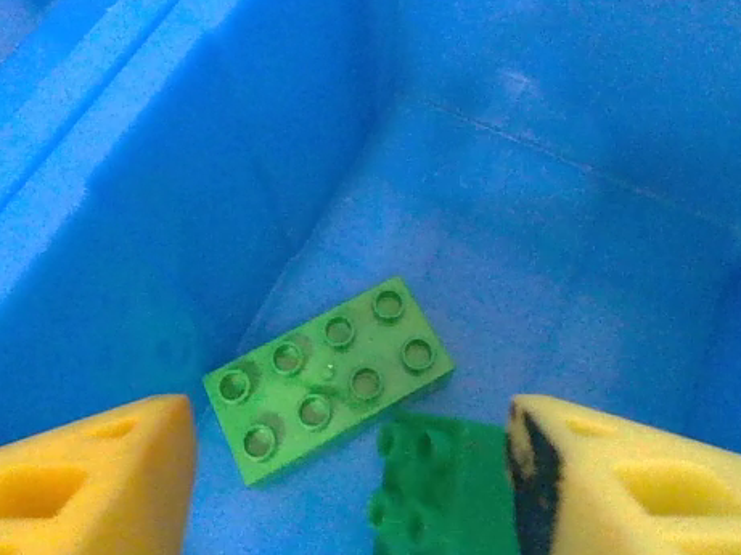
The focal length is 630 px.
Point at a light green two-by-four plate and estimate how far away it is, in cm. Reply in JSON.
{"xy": [328, 377], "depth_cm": 17.2}
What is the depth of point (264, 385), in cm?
17.2
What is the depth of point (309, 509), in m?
0.175
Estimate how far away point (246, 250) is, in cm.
17.2
